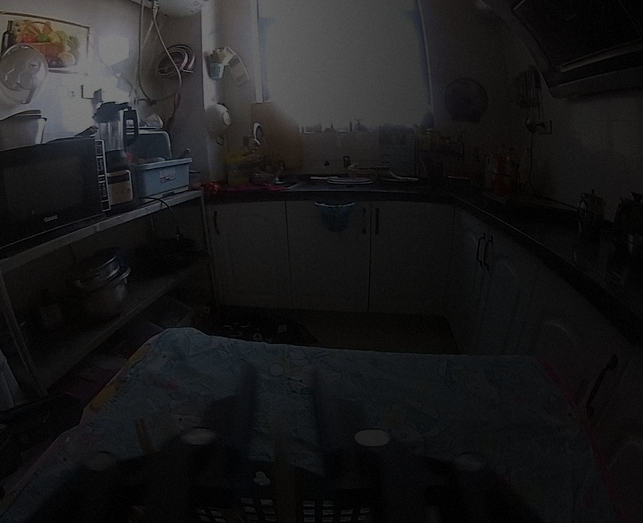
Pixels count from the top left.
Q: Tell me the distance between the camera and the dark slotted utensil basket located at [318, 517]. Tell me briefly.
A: That's 18.6 cm.
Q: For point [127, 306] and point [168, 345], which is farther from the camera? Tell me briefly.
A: Probably point [127, 306].
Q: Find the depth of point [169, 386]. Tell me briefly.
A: I'd say 45.0 cm.
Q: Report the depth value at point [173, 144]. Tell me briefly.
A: Roughly 172.2 cm.
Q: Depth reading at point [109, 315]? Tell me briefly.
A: The depth is 94.0 cm.
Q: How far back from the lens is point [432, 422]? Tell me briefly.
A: Roughly 37.9 cm.
